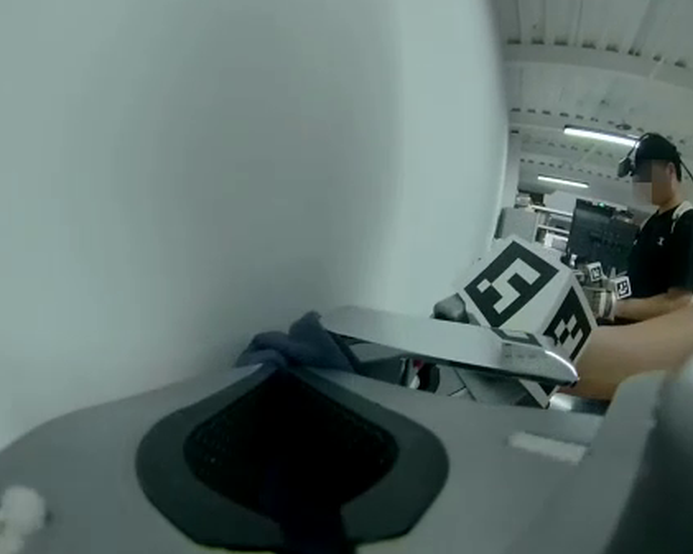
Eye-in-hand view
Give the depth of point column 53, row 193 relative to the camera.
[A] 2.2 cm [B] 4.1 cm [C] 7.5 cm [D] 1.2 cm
[B]
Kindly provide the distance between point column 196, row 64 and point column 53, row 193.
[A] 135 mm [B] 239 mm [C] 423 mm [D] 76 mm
[D]
